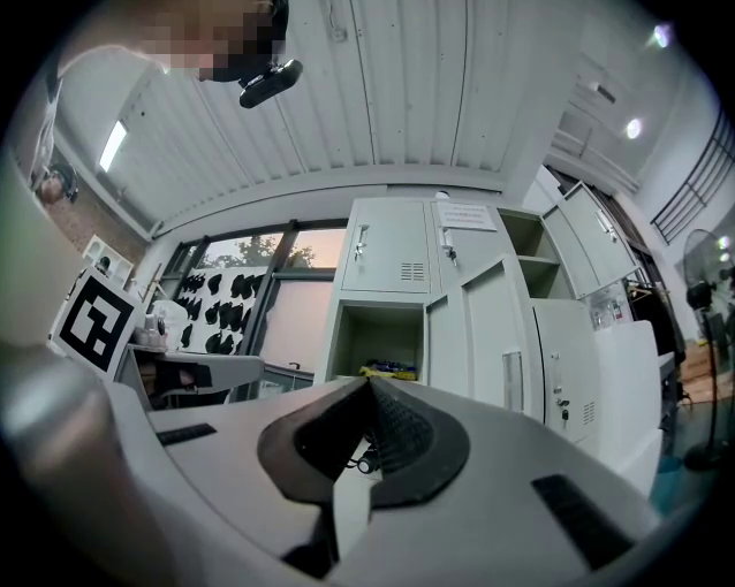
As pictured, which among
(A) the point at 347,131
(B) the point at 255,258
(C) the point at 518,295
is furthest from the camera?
(B) the point at 255,258

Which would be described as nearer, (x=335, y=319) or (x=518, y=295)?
(x=518, y=295)

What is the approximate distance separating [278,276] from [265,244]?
642 millimetres

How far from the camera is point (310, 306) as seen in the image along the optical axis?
1.35 m

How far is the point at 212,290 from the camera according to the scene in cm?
162.5

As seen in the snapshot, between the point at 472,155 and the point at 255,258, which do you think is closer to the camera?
the point at 472,155

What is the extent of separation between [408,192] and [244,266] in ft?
6.08

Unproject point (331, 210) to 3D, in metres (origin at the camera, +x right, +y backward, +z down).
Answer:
(-0.374, -1.666, -0.858)

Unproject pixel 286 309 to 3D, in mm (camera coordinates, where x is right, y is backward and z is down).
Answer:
(-675, -1370, 130)

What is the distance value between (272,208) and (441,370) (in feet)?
6.97

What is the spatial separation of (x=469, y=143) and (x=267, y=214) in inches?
85.84

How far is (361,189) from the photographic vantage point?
1448 millimetres

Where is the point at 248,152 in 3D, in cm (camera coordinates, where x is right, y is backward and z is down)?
(-124.1, -129.1, -145.8)

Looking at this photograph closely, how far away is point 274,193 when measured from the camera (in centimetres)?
157.9

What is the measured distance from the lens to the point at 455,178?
129.2 cm

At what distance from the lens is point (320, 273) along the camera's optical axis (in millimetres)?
1415

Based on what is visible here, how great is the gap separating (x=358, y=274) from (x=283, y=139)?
172.2cm

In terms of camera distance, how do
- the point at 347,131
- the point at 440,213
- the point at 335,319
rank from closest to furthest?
the point at 335,319 → the point at 440,213 → the point at 347,131

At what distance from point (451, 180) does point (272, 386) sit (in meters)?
2.26

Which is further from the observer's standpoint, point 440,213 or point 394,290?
point 440,213

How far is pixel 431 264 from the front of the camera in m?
0.52

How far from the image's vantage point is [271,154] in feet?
4.43

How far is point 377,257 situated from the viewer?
0.55m
